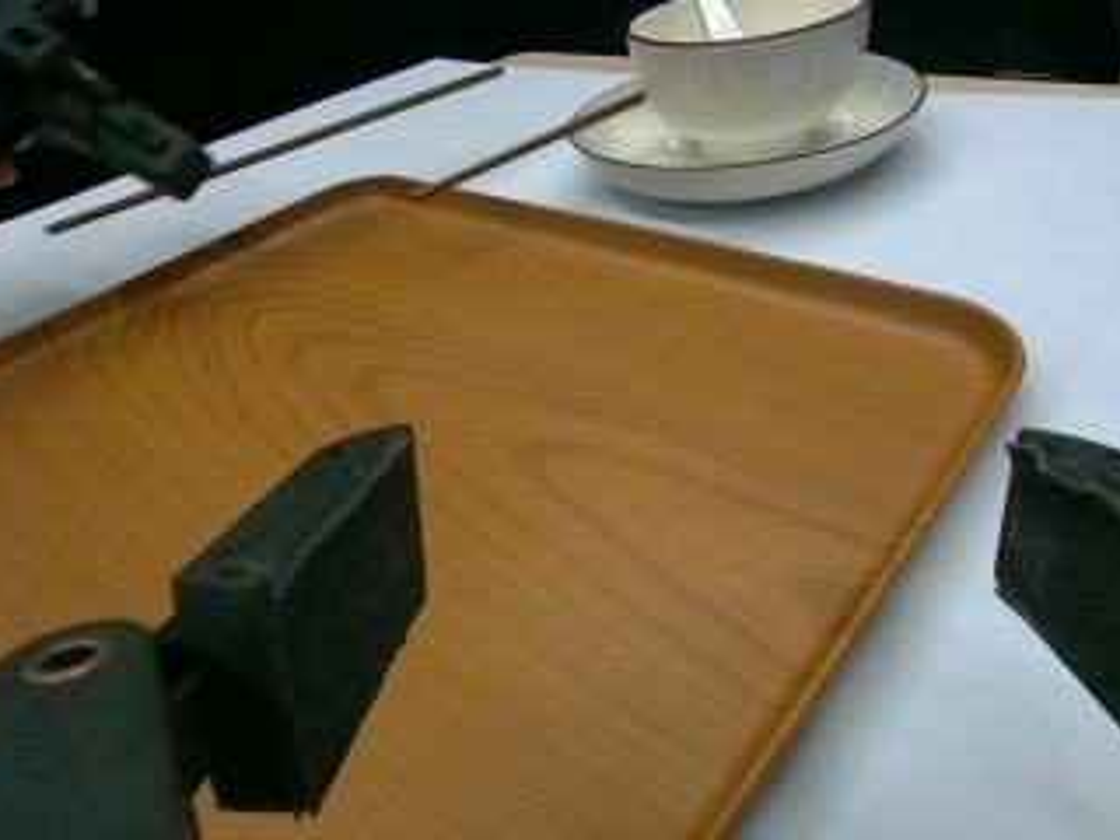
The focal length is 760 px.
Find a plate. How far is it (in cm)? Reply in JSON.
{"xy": [691, 173], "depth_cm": 32.8}
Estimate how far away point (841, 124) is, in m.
0.385
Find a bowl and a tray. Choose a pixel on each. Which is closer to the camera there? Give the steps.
Bowl: at (743, 92), depth ≈ 33.6 cm
Tray: at (698, 411), depth ≈ 24.1 cm
Comparison: 24.1 < 33.6
Closer to the camera: tray
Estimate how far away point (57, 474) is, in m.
0.267
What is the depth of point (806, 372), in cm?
25.0
